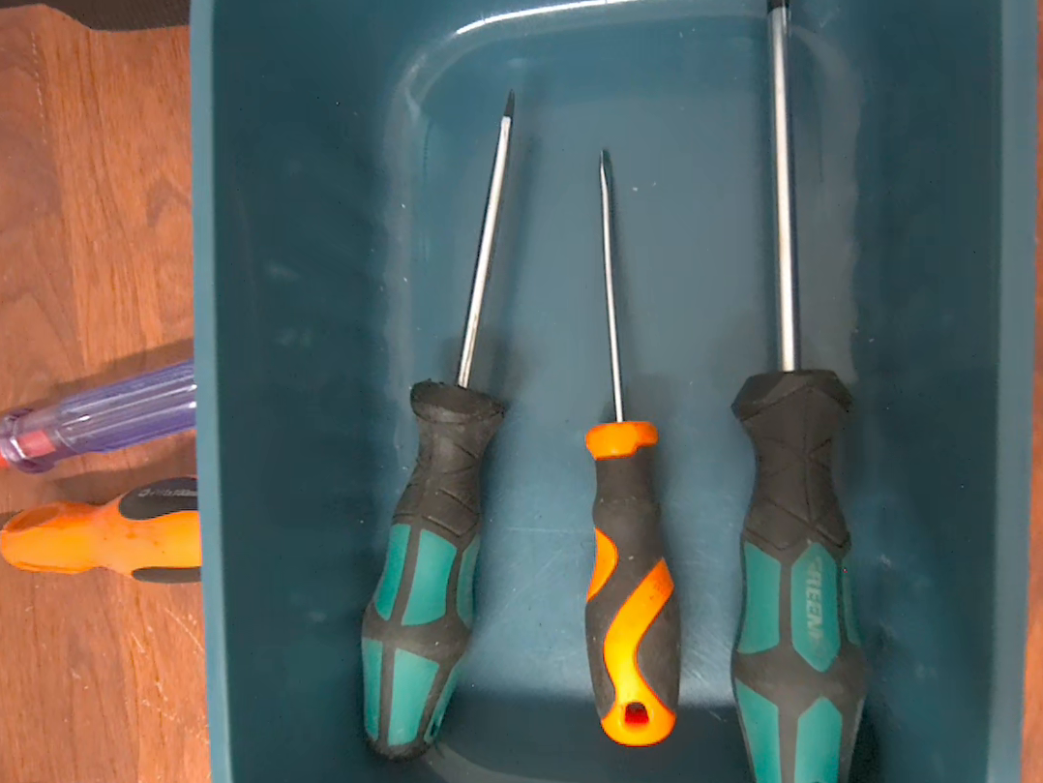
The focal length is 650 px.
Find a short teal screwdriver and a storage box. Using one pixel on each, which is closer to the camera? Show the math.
Short teal screwdriver: at (421, 588), depth ~ 17.4 cm
Storage box: at (245, 308), depth ~ 15.0 cm
Compare the depths: 15.0 < 17.4
Closer to the camera: storage box
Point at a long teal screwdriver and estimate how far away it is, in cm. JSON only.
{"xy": [798, 588], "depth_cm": 15.5}
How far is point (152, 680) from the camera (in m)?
0.221
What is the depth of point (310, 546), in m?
0.172
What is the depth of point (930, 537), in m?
0.142
